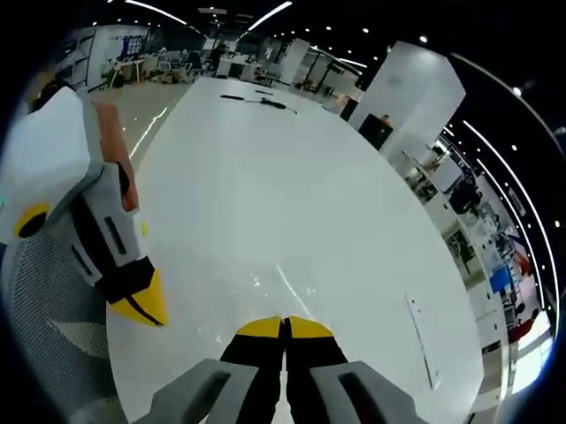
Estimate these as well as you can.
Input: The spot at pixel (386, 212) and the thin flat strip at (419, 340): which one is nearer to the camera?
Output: The thin flat strip at (419, 340)
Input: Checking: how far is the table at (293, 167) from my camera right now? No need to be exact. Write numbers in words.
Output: Fifty centimetres
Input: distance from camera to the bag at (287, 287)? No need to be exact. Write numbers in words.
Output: Twenty-eight centimetres
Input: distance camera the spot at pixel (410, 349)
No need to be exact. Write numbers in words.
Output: Twenty-seven centimetres
